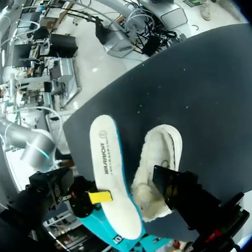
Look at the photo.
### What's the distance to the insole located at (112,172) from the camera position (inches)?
Its depth is about 6.3 in.

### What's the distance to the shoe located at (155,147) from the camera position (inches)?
Its depth is about 9.8 in.

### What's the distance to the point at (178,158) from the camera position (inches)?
Its depth is about 8.3 in.

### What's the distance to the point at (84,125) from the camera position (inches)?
Its depth is about 17.4 in.

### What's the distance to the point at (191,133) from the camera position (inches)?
Its depth is about 8.1 in.

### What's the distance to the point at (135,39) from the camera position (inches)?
Its depth is about 30.2 in.

